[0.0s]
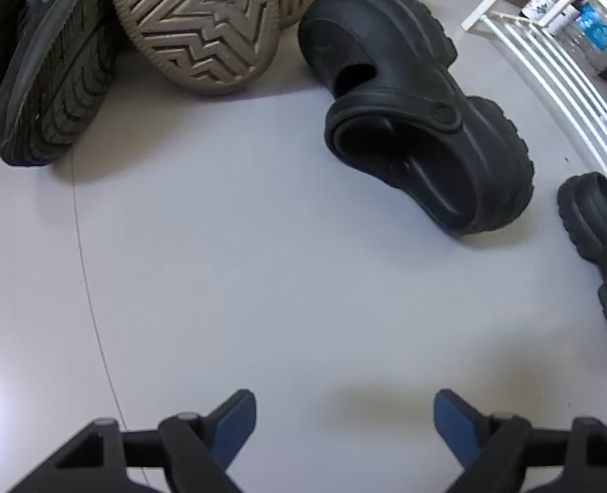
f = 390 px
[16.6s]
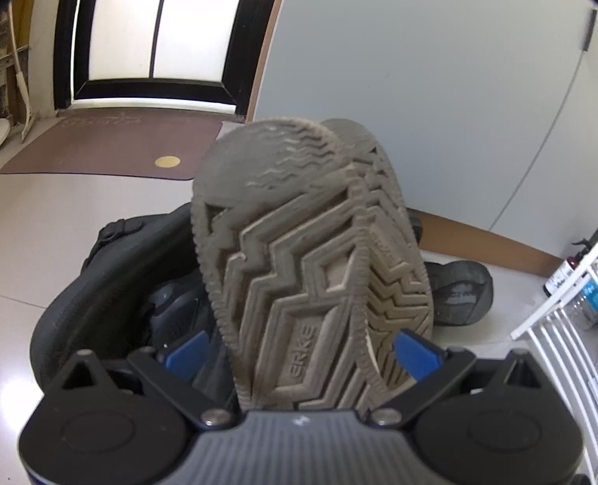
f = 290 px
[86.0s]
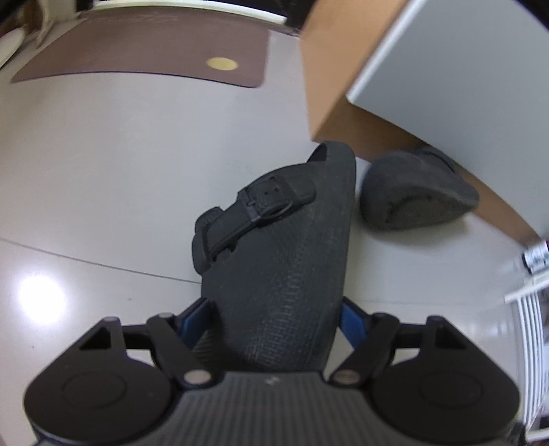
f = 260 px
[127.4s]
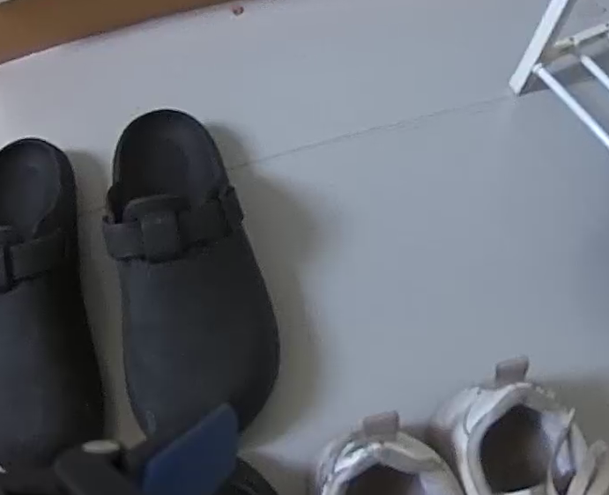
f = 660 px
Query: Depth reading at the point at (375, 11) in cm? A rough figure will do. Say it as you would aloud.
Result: Seventy centimetres.
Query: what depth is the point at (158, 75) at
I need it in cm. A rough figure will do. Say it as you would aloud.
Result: Sixty-four centimetres.
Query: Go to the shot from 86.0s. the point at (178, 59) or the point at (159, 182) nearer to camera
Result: The point at (159, 182).
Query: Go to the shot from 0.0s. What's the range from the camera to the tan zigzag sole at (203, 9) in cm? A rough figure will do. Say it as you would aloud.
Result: Twenty-four centimetres.
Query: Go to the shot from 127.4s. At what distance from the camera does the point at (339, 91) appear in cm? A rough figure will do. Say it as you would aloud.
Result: Sixty-four centimetres.
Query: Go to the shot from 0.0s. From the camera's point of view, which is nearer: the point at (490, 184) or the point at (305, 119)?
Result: The point at (490, 184).
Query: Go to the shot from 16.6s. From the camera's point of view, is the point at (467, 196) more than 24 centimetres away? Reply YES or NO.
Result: YES.
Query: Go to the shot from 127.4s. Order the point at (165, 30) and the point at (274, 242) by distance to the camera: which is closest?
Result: The point at (274, 242).
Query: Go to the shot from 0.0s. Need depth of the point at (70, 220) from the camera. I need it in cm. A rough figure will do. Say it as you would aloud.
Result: Twenty-four centimetres.
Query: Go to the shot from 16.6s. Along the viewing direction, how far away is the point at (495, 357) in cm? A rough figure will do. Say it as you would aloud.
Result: Forty centimetres.
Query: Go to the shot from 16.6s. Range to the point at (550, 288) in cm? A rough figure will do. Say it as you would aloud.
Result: Fifty-nine centimetres.
